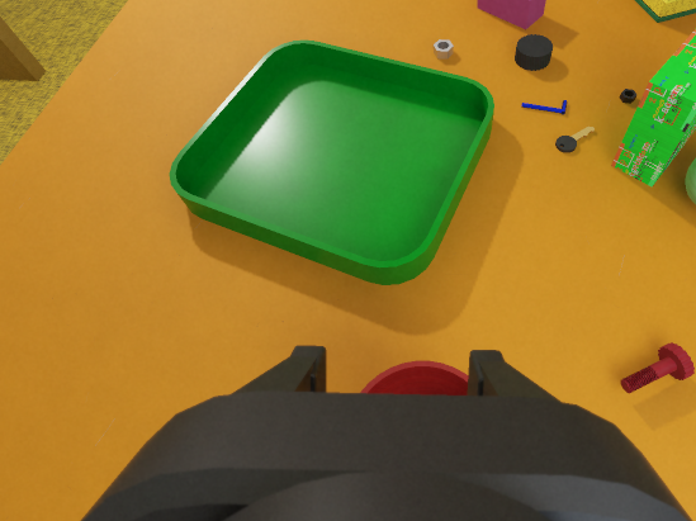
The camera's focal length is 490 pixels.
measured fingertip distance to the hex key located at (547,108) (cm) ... 38.5
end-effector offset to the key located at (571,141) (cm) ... right 15.7; up 6.8; forward 31.3
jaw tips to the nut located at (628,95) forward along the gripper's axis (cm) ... 35.3
